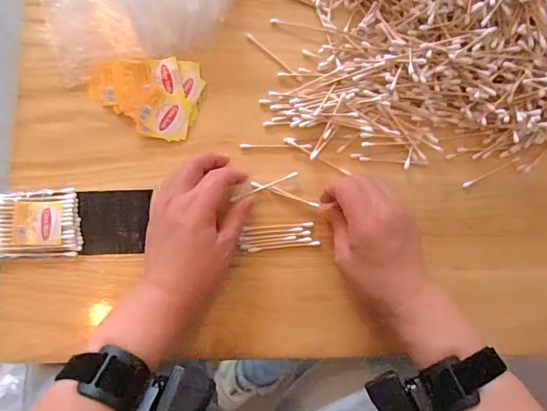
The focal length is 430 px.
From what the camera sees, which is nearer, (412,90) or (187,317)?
(187,317)

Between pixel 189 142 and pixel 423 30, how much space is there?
0.257m

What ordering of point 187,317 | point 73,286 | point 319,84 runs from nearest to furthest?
point 187,317 → point 73,286 → point 319,84

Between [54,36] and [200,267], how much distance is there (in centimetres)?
26.2

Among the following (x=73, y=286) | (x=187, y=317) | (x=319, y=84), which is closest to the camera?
(x=187, y=317)

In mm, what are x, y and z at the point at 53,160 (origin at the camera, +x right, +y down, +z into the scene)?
(-205, -42, 404)

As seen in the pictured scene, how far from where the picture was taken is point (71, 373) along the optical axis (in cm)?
30.4

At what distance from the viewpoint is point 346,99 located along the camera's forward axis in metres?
0.429

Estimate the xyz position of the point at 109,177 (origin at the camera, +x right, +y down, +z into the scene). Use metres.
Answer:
(-0.157, -0.027, 0.416)

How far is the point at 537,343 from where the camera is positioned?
1.470 feet

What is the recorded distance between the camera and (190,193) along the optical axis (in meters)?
0.365

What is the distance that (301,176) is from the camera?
0.431m

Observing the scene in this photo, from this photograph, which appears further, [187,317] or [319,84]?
[319,84]

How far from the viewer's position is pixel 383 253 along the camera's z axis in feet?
1.171

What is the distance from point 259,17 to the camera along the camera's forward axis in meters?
0.450

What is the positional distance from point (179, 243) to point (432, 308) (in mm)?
213

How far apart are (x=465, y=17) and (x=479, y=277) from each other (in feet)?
0.848

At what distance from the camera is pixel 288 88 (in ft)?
1.464

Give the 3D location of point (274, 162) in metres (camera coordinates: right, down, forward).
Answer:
(0.001, -0.042, 0.432)

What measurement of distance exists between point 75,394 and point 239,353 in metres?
0.154

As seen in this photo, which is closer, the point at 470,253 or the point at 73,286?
the point at 73,286

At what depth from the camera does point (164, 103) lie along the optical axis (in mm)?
420

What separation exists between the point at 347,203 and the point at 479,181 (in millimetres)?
170
